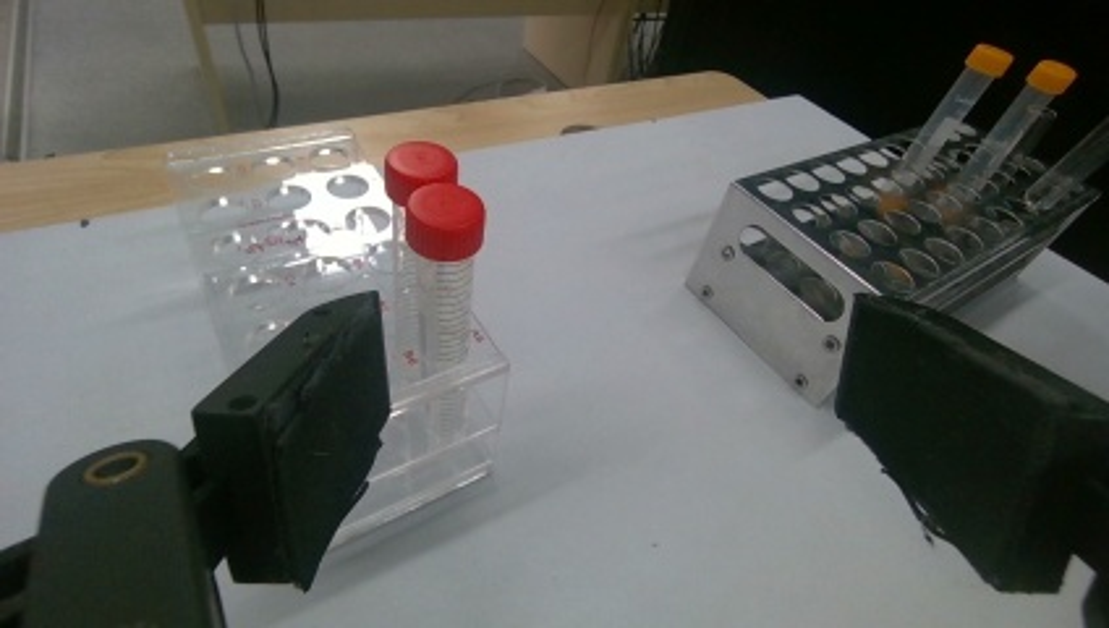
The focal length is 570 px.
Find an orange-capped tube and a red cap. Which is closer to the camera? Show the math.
Orange-capped tube: at (987, 58), depth ≈ 32.6 cm
Red cap: at (445, 228), depth ≈ 14.2 cm
Compare the depths: 14.2 < 32.6
Closer: red cap
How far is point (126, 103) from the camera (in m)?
1.559
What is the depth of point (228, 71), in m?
1.685
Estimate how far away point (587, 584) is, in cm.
21.1
